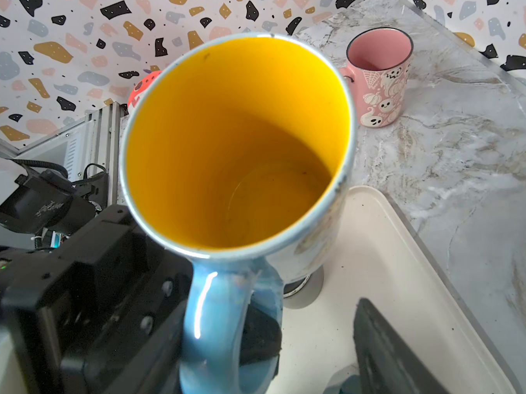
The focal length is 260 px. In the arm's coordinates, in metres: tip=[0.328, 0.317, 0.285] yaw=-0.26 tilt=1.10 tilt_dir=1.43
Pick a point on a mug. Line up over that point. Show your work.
Mug: pixel (380, 50)
Where the gripper would land: (272, 313)
Error right in the picture ≈ 0.132 m
Error up in the picture ≈ 0.348 m
Picture right, in the arm's axes = (cos(yaw), sin(yaw)) = (cos(-0.26), sin(-0.26)) = (0.966, -0.257)
Picture up, in the arm's axes = (-sin(yaw), cos(yaw)) = (0.257, 0.966)
Move = error right × picture right + error up × picture up = 0.132 × (0.966, -0.257) + 0.348 × (0.257, 0.966) = (0.217, 0.302) m
Target = tip + move = (0.328, 0.317) + (0.217, 0.302) = (0.545, 0.619) m
Length of the move = √(0.217² + 0.302²) = 0.372 m
Lined up before moving (within 0.02 m)? 0.372 ≥ 0.02, so no
